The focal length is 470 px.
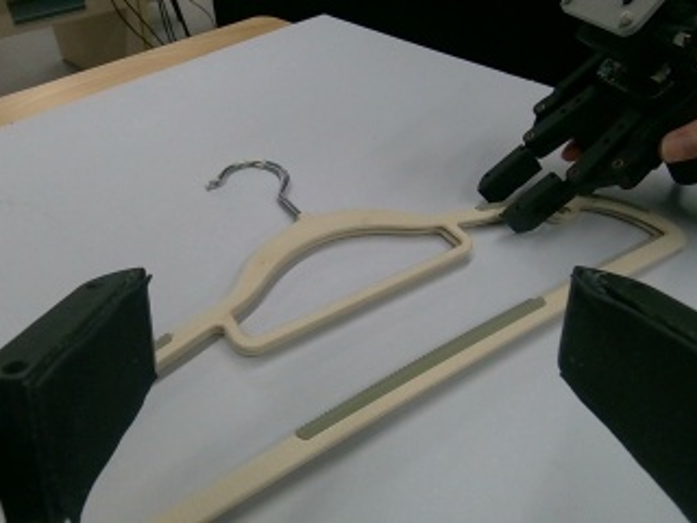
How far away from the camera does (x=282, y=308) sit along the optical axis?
0.808 ft

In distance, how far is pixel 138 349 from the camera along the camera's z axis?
84 millimetres

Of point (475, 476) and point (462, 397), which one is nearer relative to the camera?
point (475, 476)

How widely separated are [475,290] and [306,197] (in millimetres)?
125

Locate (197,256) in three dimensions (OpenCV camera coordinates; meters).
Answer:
(-0.088, -0.003, 0.267)

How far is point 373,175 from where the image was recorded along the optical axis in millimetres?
345

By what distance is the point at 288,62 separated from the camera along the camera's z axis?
0.48m

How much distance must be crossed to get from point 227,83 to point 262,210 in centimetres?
19.1

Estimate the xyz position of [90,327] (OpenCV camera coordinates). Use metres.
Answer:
(-0.040, 0.010, 0.070)

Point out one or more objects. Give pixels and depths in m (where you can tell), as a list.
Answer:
- bottom bar [414, 378]: 0.224 m
- hanger [358, 262]

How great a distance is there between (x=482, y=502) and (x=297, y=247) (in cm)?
15.9

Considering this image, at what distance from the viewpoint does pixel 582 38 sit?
0.940ft

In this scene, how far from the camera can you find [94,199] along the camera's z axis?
0.29 metres

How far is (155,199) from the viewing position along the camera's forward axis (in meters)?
0.30

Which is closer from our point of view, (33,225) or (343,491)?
(343,491)

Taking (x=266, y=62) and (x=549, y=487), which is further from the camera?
(x=266, y=62)

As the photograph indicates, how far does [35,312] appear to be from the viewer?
0.23 metres

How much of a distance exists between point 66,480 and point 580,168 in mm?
292
